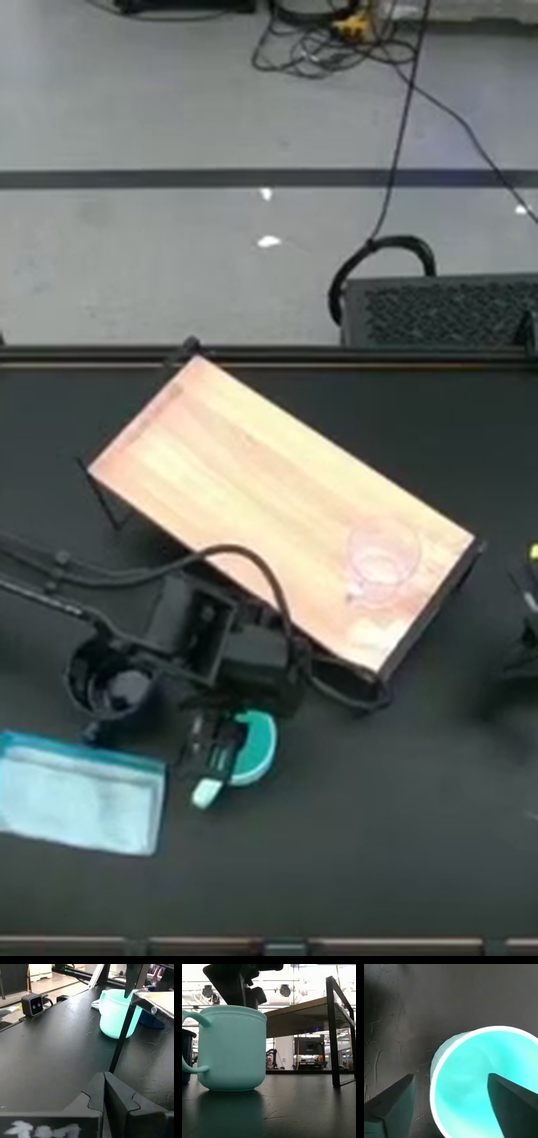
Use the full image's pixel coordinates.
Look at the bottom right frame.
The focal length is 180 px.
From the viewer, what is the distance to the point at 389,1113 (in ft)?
0.198

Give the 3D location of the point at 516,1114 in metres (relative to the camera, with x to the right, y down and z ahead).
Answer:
(0.028, 0.027, 0.077)

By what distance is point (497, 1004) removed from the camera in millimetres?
204

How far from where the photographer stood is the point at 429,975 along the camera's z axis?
192mm

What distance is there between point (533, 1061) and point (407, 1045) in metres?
0.126

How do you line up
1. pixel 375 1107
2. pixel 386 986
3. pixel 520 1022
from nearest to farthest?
pixel 375 1107 → pixel 386 986 → pixel 520 1022

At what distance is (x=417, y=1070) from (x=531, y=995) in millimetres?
155

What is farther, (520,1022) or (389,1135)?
(520,1022)

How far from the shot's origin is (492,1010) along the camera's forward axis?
20.3 centimetres

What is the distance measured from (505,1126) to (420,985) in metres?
0.162

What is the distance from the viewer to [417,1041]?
0.195m

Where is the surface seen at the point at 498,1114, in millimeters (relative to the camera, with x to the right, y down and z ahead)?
(24, 33, 93)

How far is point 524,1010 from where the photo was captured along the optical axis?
20.8 cm

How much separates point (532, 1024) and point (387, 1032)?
0.166m

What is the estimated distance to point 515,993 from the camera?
20.6cm

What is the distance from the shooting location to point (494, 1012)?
0.669ft

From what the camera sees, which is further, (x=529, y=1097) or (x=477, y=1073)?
(x=477, y=1073)
